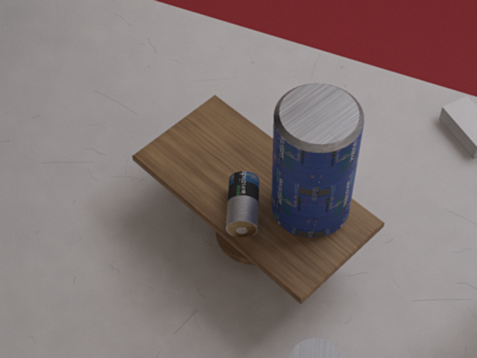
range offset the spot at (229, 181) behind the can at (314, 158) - 11 centimetres.
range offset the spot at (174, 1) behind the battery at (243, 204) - 150 centimetres.
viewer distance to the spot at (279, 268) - 66 centimetres.
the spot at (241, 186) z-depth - 67 centimetres.
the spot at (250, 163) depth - 72 centimetres.
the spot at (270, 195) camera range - 70 centimetres.
